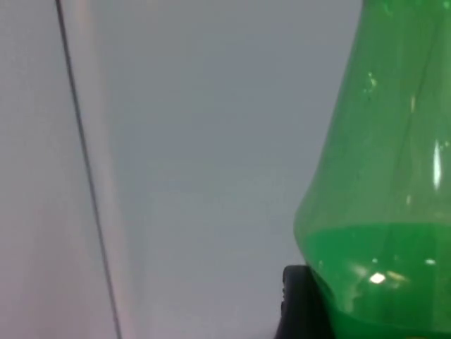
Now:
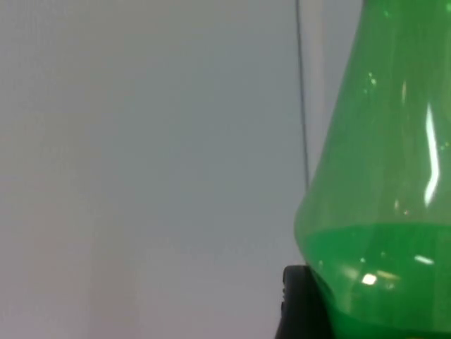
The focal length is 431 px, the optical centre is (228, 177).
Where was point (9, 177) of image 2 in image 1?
out of view
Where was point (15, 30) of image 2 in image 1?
out of view
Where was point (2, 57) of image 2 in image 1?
out of view
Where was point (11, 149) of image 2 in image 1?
out of view
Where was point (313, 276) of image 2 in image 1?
on the gripper
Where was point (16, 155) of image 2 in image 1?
out of view
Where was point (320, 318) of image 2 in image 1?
on the gripper
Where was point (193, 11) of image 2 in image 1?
out of view
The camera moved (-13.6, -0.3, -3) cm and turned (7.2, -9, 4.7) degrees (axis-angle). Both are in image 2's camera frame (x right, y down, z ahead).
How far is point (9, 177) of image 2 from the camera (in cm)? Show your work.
In image 1: out of view, so can't triangulate
Depth: about 31.9 cm
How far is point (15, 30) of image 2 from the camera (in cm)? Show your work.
In image 1: out of view, so can't triangulate
Depth: about 29.2 cm
